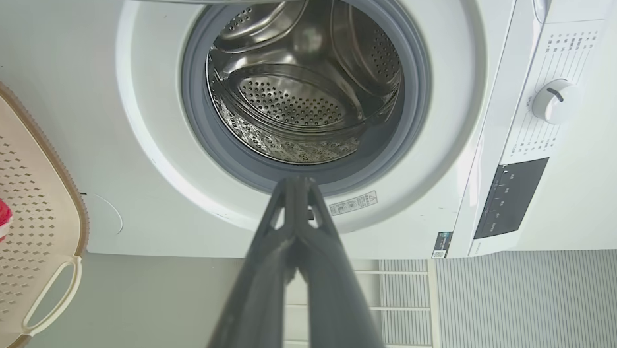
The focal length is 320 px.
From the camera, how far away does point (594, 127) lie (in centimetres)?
48.5

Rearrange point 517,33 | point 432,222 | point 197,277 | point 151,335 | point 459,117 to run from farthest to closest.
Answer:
1. point 197,277
2. point 151,335
3. point 432,222
4. point 459,117
5. point 517,33

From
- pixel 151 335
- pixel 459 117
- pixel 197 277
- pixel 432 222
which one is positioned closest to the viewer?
pixel 459 117

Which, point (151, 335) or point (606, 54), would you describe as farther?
point (151, 335)

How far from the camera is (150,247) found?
62.4 cm

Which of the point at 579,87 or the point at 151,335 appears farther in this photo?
the point at 151,335

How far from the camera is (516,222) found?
0.592 m

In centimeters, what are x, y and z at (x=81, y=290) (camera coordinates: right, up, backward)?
(-48.2, -24.7, -66.6)

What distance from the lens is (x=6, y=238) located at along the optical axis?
18.08 inches

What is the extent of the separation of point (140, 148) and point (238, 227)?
0.684 ft

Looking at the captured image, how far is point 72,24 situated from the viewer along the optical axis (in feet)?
1.288

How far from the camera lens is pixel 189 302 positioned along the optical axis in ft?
3.781

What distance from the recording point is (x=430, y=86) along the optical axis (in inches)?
17.14

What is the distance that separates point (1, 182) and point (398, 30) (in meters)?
0.583

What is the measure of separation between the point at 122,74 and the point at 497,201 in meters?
0.608

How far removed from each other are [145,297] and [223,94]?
0.707 meters

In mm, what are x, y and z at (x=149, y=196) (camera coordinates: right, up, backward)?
(-274, -38, -548)

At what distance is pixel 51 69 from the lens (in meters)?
0.428

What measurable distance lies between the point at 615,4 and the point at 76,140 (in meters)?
0.761

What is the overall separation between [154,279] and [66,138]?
1.937 feet

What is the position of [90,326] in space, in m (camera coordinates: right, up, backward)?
(-0.480, -0.336, -0.691)

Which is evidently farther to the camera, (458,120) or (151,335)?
(151,335)

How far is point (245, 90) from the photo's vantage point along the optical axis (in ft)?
1.634
